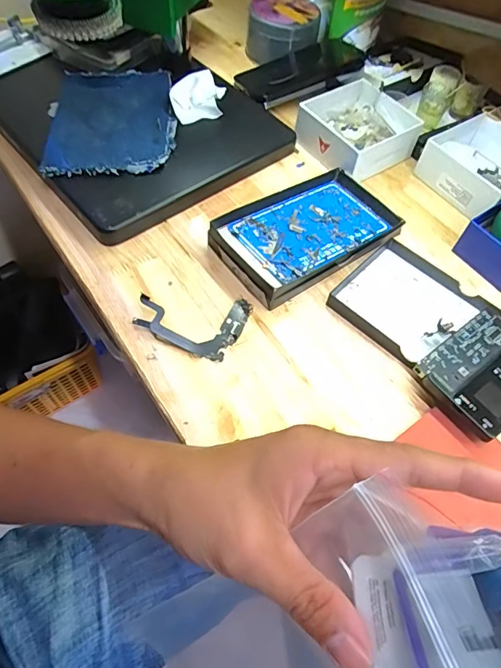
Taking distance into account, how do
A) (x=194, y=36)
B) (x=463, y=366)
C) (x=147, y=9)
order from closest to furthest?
(x=463, y=366) < (x=147, y=9) < (x=194, y=36)

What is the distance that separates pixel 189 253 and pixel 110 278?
3.06 inches

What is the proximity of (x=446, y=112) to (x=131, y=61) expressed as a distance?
1.272 feet

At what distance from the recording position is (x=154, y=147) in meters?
0.471

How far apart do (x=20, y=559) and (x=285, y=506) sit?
32.2 cm

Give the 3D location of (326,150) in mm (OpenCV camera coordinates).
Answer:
(83, -202, 488)

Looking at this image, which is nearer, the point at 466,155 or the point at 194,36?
the point at 466,155

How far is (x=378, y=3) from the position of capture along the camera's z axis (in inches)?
21.63

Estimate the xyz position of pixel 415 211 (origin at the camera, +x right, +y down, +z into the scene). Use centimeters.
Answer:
(17.7, -13.1, 47.6)

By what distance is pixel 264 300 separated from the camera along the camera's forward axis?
39.5cm

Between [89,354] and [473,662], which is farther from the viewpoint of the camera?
[89,354]

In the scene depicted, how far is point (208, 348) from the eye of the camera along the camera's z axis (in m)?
0.373

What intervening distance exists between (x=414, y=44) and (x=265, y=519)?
670 mm

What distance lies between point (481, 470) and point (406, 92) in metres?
0.532

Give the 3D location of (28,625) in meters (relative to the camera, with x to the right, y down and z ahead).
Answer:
(-0.182, 0.239, 0.364)

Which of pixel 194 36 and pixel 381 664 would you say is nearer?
pixel 381 664

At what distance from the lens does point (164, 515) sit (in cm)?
20.0

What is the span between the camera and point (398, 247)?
1.430 ft

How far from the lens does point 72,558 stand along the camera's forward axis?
1.242 feet

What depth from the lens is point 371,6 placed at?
1.798ft

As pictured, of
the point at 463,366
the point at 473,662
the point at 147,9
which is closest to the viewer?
the point at 473,662

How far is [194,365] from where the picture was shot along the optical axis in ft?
1.205
